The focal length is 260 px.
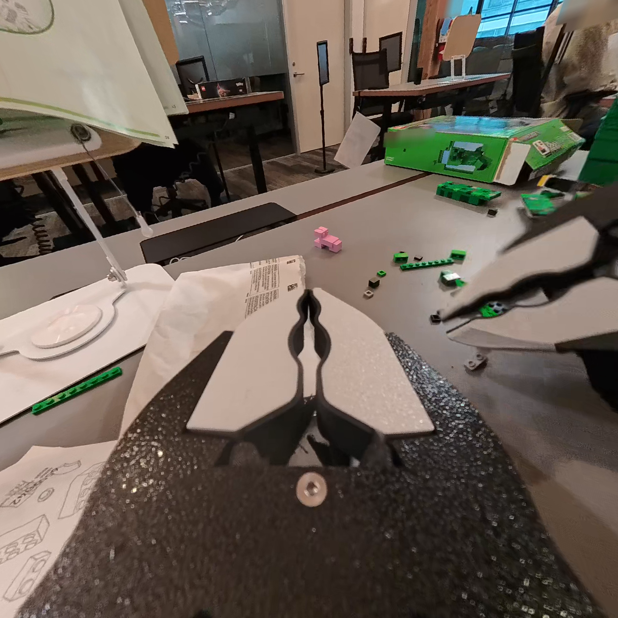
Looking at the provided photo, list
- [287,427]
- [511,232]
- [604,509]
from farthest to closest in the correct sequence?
[511,232] > [604,509] > [287,427]

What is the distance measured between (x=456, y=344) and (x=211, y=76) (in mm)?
4002

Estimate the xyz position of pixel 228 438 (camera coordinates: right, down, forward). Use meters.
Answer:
(-0.019, 0.031, 0.062)

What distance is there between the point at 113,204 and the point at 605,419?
379.9cm

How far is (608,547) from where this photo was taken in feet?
0.422

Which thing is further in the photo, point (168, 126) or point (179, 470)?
point (168, 126)

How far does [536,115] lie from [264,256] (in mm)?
2179

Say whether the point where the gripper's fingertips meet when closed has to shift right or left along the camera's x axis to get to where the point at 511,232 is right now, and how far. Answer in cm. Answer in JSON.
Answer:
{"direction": "right", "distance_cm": 28.4}

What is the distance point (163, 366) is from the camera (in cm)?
20.6

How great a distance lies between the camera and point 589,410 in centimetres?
17.7

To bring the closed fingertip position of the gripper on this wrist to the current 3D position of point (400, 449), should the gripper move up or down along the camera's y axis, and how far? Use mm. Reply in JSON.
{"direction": "down", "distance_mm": 42}

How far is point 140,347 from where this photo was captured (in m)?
0.252

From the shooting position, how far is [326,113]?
3.885 meters

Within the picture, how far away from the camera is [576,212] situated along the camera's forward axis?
147 millimetres

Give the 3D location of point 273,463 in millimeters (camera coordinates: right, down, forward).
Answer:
(-23, 99, 167)

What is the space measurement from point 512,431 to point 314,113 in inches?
183.16

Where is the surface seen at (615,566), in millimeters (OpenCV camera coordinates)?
(146, 123, 124)

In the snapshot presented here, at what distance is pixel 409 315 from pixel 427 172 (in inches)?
19.06

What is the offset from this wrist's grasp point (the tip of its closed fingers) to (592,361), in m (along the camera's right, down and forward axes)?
(0.181, 0.042, 0.022)

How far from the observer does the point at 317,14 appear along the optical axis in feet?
10.474

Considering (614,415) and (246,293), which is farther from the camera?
(246,293)

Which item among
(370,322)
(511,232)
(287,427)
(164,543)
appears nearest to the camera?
(164,543)

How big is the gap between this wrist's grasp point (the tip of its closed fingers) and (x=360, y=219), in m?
0.335

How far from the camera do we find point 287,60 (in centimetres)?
321.6

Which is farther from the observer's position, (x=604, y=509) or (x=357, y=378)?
(x=604, y=509)

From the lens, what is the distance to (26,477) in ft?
0.532

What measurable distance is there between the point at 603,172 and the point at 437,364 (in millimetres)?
479
